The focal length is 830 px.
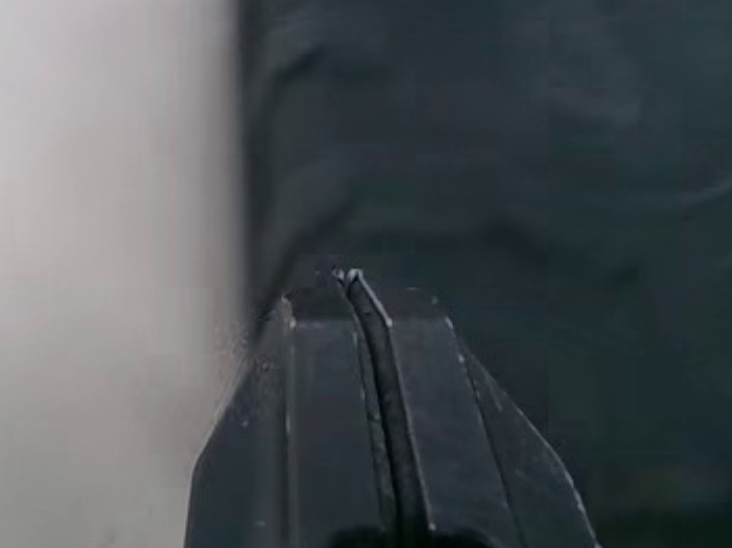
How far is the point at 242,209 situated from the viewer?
21.3 centimetres

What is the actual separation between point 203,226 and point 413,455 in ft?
0.498

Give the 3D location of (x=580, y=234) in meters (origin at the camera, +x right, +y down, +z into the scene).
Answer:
(0.038, -0.007, 0.152)

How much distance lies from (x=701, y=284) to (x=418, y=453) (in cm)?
10.2

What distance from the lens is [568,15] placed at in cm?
20.1

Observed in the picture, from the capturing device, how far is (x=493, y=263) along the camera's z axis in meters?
0.145

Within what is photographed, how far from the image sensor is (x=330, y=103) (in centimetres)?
17.3

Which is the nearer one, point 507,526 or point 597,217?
point 507,526

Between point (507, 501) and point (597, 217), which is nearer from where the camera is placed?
point (507, 501)

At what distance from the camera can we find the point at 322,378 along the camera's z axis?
68mm

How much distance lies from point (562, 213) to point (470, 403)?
9.3 centimetres

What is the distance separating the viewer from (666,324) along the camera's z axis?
14.3 cm

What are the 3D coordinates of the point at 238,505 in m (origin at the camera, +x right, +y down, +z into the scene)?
(-0.010, 0.017, 0.061)

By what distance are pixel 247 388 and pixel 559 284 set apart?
0.085m

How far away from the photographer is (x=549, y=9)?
0.201 m

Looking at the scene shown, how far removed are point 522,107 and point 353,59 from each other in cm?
3.8

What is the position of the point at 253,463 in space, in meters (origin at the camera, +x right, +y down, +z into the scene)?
(-0.009, 0.015, 0.064)

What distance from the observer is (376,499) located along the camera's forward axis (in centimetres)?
6.1

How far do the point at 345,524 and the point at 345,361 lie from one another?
1.6cm

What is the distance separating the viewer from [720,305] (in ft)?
0.485
